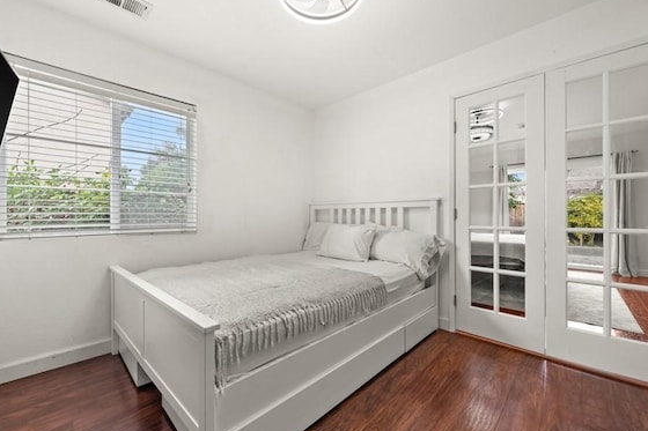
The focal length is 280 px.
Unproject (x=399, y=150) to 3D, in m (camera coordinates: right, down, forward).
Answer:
(0.76, -0.65, 2.88)

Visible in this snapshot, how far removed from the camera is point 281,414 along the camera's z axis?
1.20m

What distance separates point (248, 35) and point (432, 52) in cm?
150

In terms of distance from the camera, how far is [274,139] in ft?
10.7

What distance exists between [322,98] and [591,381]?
3336 mm

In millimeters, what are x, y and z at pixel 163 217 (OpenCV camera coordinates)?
(-1346, 23, 2390)

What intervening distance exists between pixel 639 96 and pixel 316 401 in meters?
2.60

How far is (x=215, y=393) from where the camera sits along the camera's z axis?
993 mm

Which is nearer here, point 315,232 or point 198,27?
point 198,27

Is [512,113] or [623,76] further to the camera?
[512,113]

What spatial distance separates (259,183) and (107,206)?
136 cm

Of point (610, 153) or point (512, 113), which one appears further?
point (512, 113)

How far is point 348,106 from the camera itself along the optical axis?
11.0 feet

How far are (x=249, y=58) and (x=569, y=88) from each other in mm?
2453

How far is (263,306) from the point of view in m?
1.28

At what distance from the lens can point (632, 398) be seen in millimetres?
1560

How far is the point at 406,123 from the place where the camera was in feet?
9.26

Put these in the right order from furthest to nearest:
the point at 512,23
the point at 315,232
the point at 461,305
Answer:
1. the point at 315,232
2. the point at 461,305
3. the point at 512,23

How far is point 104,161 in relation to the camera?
2.12 metres

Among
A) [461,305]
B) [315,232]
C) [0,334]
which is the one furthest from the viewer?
[315,232]

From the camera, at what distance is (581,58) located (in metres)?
1.93

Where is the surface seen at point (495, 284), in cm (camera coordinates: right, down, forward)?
(138, 56, 228)

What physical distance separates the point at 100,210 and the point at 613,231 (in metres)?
3.50
